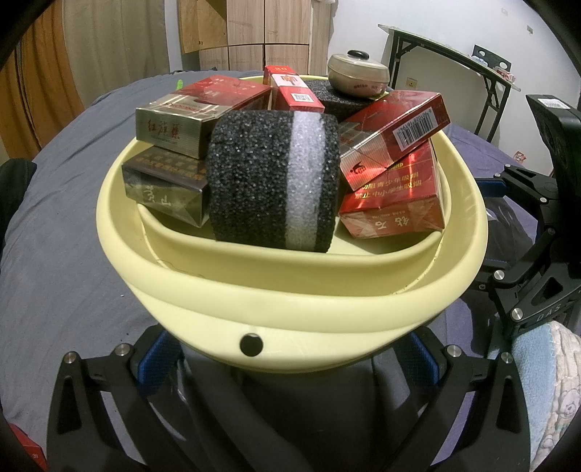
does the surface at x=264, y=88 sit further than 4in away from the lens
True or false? true
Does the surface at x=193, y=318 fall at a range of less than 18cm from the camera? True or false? true
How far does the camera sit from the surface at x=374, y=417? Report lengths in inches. 3.3in
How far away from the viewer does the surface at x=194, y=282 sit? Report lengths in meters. 0.076m
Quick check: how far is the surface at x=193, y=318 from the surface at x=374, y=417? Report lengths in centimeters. 10.9cm
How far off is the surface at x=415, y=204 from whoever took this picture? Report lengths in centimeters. 9.2cm
